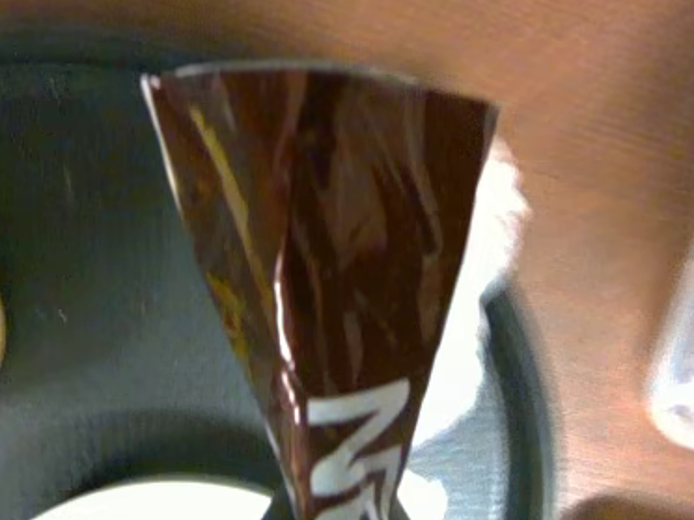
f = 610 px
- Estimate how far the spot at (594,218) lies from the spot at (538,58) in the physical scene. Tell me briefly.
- I get 6.6cm.
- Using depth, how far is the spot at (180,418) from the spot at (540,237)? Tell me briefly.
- Best guess: 15.8cm.
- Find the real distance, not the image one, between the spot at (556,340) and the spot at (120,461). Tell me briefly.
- The distance is about 18.2cm.
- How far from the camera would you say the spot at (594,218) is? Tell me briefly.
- The depth is 24.1cm.
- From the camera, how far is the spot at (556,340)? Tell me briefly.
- 24.9cm from the camera.
